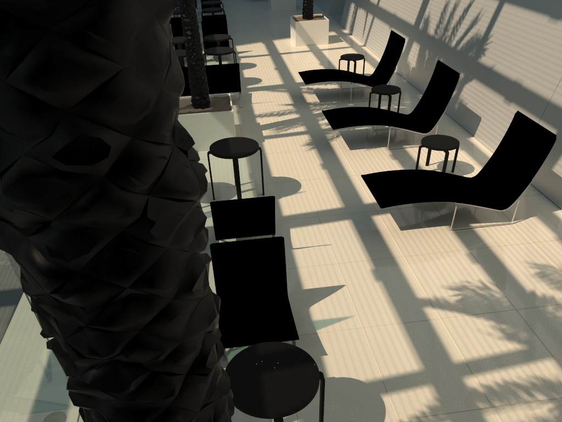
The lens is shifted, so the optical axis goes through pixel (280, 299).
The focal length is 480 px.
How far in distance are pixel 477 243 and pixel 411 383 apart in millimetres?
2545

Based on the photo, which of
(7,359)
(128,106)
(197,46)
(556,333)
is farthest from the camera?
(197,46)

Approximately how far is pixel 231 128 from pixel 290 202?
7.54 feet

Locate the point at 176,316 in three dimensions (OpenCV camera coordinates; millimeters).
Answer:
(-128, 20, 587)

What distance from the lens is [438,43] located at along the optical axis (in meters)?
9.95

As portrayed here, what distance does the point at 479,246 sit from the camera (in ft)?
19.3

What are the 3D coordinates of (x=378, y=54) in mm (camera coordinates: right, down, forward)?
(2654, -6694, 13034)

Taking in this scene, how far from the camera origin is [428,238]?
607 cm

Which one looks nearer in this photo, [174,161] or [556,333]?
[174,161]

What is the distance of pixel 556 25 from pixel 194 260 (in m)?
8.30

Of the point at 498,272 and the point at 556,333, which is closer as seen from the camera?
the point at 556,333

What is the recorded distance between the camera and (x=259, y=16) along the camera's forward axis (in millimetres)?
18294

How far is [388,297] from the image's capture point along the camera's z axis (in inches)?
205

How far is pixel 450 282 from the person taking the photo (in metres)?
5.36

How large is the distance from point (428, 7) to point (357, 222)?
7.04 meters

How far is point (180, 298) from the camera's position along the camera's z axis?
0.59 metres

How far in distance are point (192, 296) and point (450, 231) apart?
6.10 meters

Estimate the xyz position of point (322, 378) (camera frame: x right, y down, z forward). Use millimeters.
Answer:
(300, 558, 3421)

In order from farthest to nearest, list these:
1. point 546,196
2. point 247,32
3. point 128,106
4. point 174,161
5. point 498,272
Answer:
point 247,32 → point 546,196 → point 498,272 → point 174,161 → point 128,106

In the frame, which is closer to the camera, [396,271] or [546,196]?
[396,271]

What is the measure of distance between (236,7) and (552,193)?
705 inches

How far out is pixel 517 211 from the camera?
21.3 ft

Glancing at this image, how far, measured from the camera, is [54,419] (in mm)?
3607
